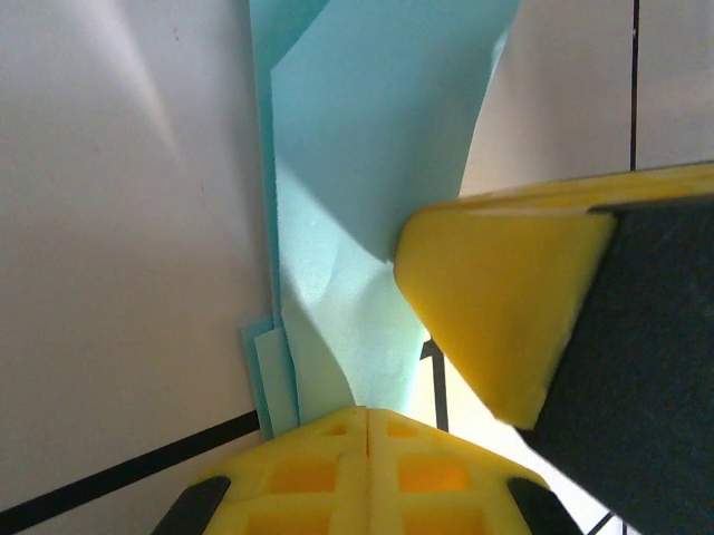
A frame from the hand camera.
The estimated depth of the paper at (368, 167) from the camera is 9 centimeters.
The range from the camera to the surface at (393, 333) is 10 centimeters.
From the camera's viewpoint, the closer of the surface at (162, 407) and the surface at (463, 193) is the surface at (162, 407).
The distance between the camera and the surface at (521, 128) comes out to 12 centimeters.
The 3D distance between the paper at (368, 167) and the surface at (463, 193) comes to 3 centimeters.
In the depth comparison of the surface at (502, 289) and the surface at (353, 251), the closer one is the surface at (502, 289).
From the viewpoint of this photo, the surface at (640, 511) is 6 centimeters away.
